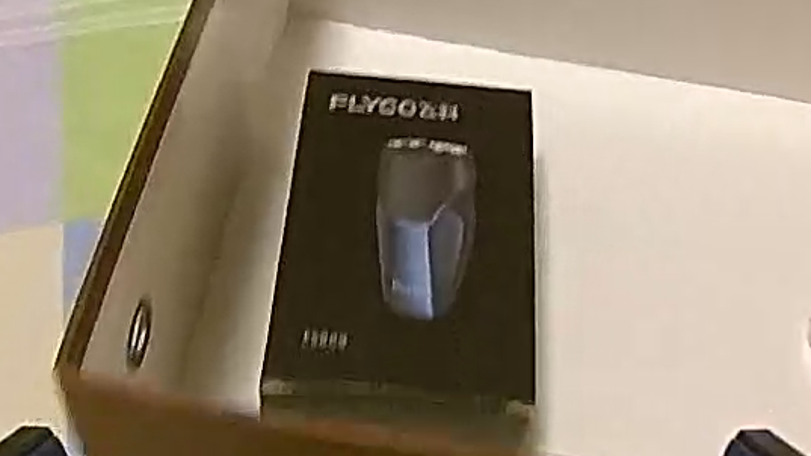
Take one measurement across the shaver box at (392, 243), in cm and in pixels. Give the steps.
Real size ≈ 7.8 cm
Edges: (284, 237), (535, 251)
Apparent size = sqrt((535 - 284)^2 + (251 - 237)^2) = 251 px
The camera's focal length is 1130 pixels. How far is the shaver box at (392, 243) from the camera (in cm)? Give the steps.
Distance from the camera = focal length * real size / apparent size = 1130 * 7.8 / 251 = 35.1 cm
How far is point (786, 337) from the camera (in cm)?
38.9
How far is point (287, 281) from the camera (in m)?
0.34
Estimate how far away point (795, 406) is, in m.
0.37
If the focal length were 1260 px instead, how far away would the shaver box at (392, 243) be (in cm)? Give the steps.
Distance from the camera = focal length * real size / apparent size = 1260 * 7.8 / 251 = 39.2 cm
